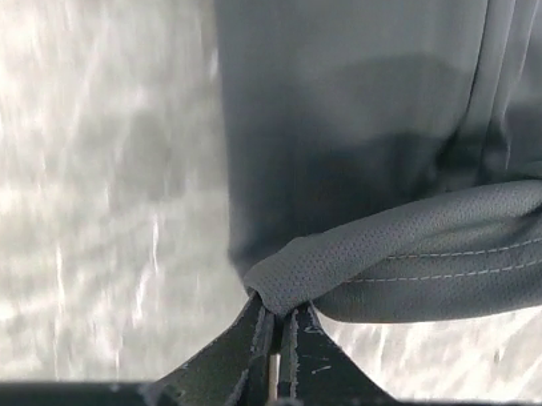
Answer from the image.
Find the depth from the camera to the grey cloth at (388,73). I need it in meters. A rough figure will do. 0.19 m
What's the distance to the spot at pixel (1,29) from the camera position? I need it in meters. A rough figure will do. 0.15 m
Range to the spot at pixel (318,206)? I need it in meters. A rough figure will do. 0.21 m
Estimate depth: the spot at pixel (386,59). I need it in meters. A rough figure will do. 0.19 m
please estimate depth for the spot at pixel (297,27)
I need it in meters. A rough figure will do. 0.18 m
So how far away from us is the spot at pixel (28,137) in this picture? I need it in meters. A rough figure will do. 0.16 m
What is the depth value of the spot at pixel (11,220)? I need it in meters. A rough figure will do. 0.17 m
